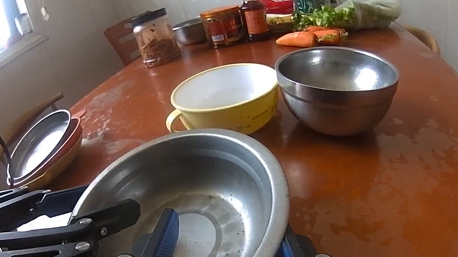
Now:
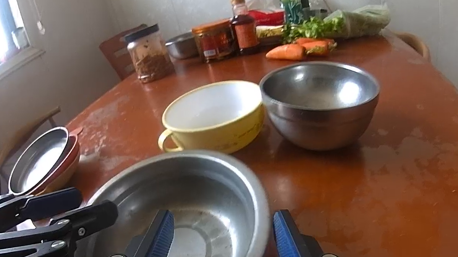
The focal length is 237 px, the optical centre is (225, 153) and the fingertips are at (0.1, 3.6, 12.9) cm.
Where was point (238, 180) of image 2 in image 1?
[253, 161]
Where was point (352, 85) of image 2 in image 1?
[369, 70]
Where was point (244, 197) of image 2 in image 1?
[259, 178]
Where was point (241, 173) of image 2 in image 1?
[256, 153]
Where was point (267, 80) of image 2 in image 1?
[283, 61]
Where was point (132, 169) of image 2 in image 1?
[137, 151]
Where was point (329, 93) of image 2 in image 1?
[346, 78]
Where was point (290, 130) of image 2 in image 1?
[307, 112]
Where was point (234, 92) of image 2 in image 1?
[247, 74]
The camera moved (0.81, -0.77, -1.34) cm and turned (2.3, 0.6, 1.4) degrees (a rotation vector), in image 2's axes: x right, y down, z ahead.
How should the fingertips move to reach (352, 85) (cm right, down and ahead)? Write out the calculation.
Match in image 1: (369, 70)
Lens distortion: too large to triangulate
Depth by eye ≈ 21.5 cm
Right of the camera ≈ 13.3 cm
Down from the camera ≈ -7.1 cm
Offset = (right, down, depth) - fingertips = (13.3, -7.1, 21.5) - (0.1, 3.6, 12.9) = (13.2, -10.7, 8.6) cm
If I closed now, would that point be between the fingertips? no
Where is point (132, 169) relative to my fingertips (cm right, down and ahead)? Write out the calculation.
Match in image 1: (137, 151)
Lens distortion: small
Without the rotation = (137, 151) rotated by (-2.3, -0.6, -1.4) degrees = (134, 163)
Disparity in y = 163 - 169 = -6 px, too small to triangulate
Depth by eye ≈ 19.2 cm
Right of the camera ≈ -7.9 cm
Down from the camera ≈ 1.4 cm
Offset = (right, down, depth) - fingertips = (-7.9, 1.4, 19.2) - (0.1, 3.6, 12.9) = (-8.0, -2.2, 6.3) cm
If I closed now, would that point be between the fingertips? no
